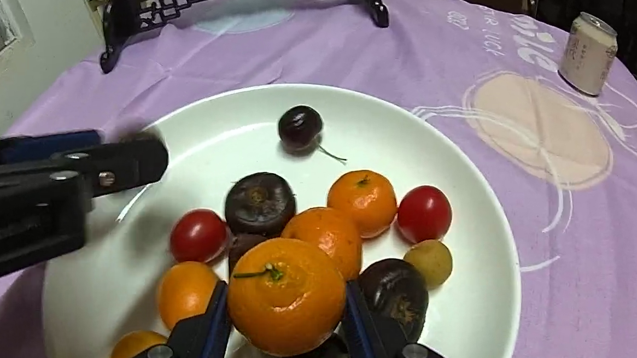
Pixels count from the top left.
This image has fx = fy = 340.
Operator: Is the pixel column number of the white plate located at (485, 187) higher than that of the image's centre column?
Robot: yes
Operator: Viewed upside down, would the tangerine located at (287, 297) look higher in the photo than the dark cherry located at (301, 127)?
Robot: yes
